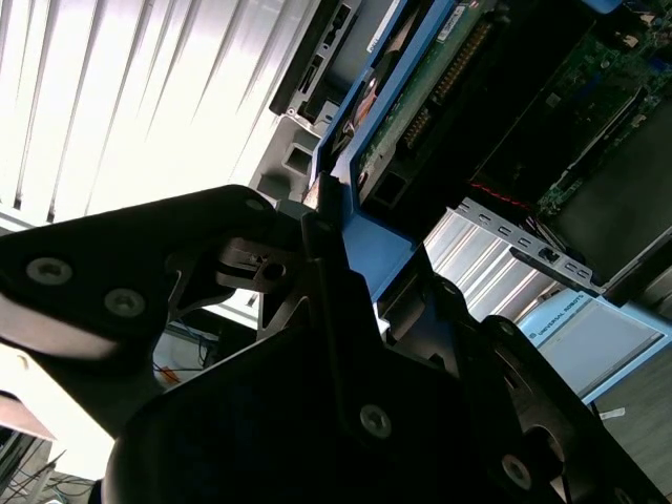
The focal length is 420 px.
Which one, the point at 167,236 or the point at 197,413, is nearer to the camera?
the point at 197,413

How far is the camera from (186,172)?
0.494 meters

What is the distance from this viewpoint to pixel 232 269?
10.9 centimetres

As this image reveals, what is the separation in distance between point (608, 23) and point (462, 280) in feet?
1.082

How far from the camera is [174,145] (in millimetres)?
475

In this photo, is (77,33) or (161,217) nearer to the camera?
(161,217)

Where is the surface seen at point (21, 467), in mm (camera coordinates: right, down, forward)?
(-1466, 1021, 1927)

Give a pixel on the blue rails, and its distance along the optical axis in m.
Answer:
[378,246], 0.138 m

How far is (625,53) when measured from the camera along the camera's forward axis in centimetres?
40.3

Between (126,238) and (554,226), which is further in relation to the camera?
(554,226)

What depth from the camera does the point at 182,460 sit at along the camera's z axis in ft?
0.179

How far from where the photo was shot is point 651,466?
227.8 cm

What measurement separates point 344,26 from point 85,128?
350 millimetres

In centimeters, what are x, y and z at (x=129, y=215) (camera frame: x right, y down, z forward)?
(-4.3, -0.7, 8.7)

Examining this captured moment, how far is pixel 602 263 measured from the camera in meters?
0.394

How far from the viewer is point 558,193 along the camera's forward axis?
488mm

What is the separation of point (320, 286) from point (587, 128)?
413 mm

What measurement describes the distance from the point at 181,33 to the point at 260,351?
435mm
